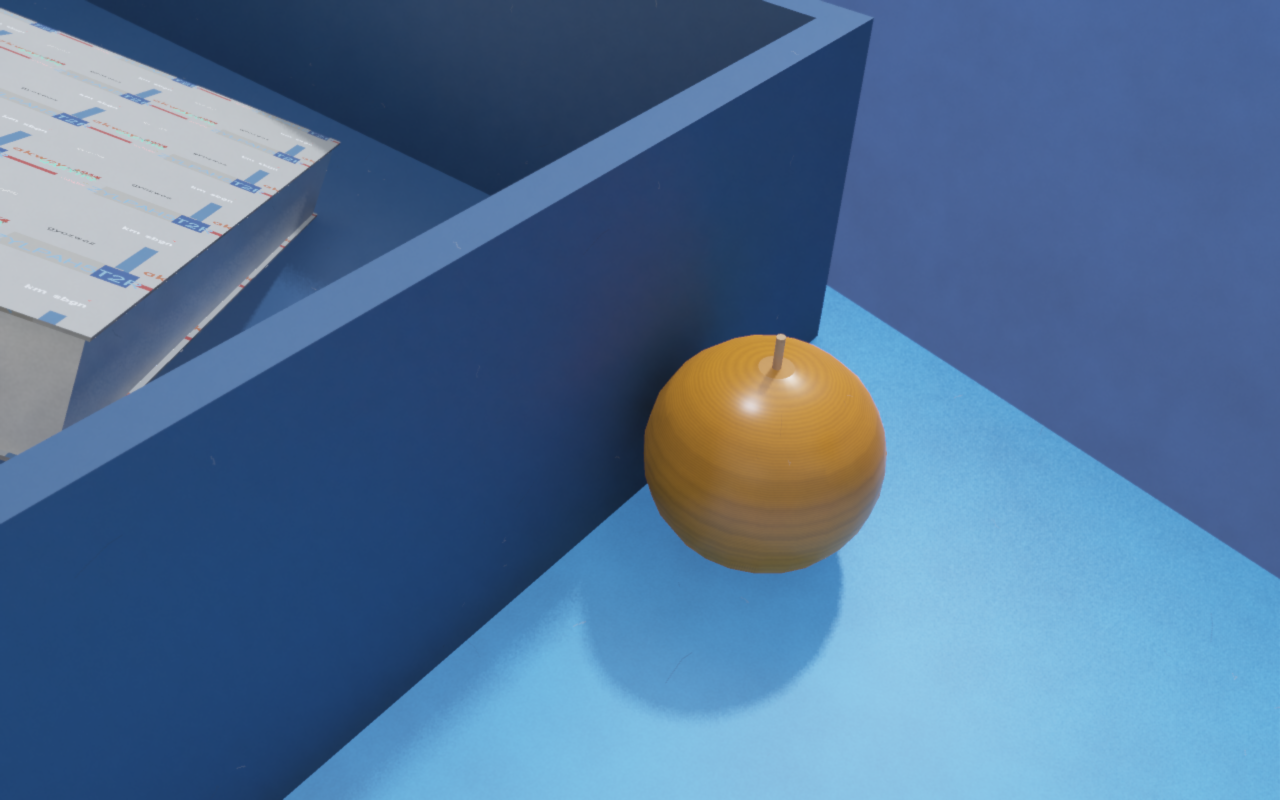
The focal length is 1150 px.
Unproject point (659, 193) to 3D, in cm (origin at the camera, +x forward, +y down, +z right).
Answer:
(29.0, -5.2, 0.5)

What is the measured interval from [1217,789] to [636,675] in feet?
0.49

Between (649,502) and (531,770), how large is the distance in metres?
0.10

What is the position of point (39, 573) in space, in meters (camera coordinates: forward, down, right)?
(0.188, 0.028, -0.098)

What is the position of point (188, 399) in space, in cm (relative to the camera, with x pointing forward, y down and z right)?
(20.2, 0.0, -7.9)

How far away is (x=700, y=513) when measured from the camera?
0.30 meters

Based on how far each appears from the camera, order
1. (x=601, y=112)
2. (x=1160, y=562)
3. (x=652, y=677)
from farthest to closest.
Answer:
(x=601, y=112) > (x=1160, y=562) > (x=652, y=677)

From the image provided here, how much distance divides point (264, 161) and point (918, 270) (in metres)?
0.62

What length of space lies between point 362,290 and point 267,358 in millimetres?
26

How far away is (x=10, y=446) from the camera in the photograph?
0.23 metres

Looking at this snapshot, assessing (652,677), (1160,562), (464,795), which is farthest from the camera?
(1160,562)

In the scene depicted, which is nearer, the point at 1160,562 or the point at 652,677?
the point at 652,677

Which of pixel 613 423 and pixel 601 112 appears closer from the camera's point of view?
pixel 613 423

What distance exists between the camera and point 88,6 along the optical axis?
2.010 feet

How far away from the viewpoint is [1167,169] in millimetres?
701

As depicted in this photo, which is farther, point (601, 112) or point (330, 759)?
point (601, 112)

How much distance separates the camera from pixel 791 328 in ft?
1.31

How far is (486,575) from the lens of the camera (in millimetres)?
305

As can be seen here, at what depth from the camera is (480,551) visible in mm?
297

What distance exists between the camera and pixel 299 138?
43.3cm

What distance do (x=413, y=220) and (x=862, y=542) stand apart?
9.06 inches

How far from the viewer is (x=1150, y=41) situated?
67.8 cm

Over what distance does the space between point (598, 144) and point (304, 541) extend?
0.12m
